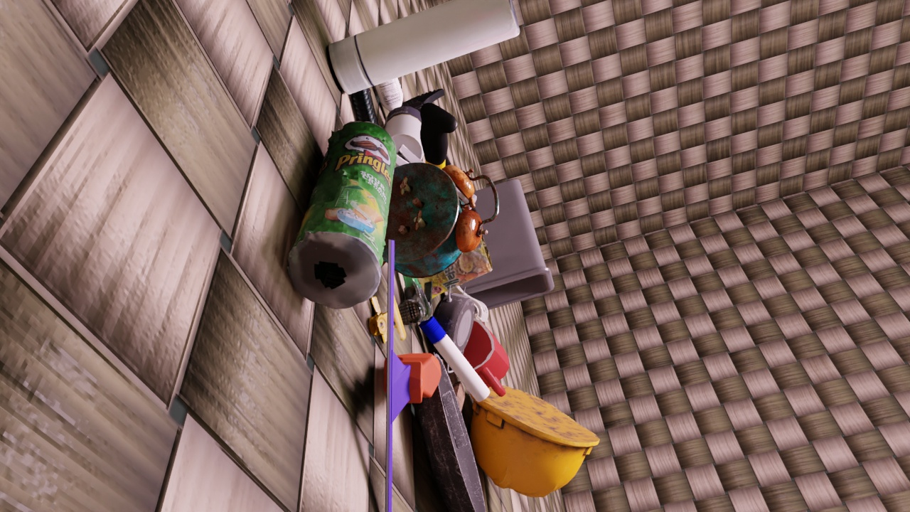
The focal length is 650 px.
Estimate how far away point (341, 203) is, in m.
0.54
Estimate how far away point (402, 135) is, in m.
0.95
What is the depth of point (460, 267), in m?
0.92
